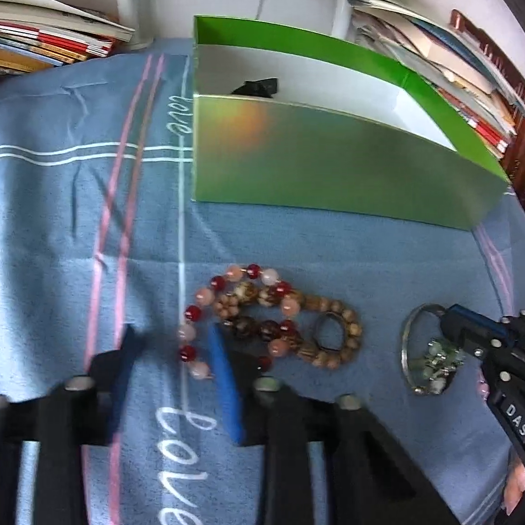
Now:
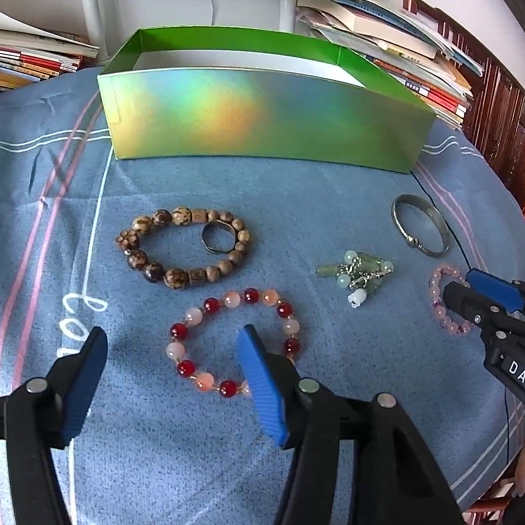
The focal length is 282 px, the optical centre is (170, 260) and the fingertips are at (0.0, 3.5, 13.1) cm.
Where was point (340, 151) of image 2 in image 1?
[419, 210]
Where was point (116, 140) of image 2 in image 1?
[198, 179]
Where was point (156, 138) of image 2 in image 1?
[248, 184]
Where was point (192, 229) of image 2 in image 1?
[302, 319]
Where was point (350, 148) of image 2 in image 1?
[428, 207]
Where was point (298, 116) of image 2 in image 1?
[393, 175]
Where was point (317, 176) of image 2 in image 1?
[405, 245]
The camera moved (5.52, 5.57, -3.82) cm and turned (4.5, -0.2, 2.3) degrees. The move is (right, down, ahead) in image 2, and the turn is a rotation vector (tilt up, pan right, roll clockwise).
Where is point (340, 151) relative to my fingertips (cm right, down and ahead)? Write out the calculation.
Match in image 1: (419, 210)
Lens distortion: too large to triangulate
Depth ~ 18.4 cm
Right of the camera ~ 13.6 cm
Down from the camera ~ -8.7 cm
Offset = (right, down, depth) - fingertips = (13.6, -8.7, 18.4) - (0.0, 3.5, 13.1) = (13.6, -12.2, 5.3) cm
Is that point where the fingertips would close? no
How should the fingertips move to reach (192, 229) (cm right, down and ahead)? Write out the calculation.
Match in image 1: (302, 319)
Lens distortion: too large to triangulate
Depth ~ 16.4 cm
Right of the camera = (x - centre x) * depth / focal length = (192 - 170) * 16.4 / 282 = 1.3 cm
Down from the camera = (y - centre y) * depth / focal length = (229 - 260) * 16.4 / 282 = -1.8 cm
Offset = (right, down, depth) - fingertips = (1.3, -1.8, 16.4) - (0.0, 3.5, 13.1) = (1.3, -5.3, 3.3) cm
Is that point where the fingertips would close? no
